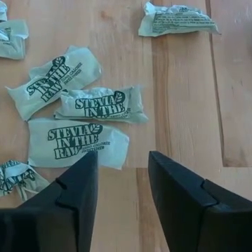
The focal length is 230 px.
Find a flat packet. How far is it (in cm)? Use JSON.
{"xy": [78, 142], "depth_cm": 13.6}
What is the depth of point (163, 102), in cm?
15.2
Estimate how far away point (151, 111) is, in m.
0.15
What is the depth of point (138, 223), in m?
0.14
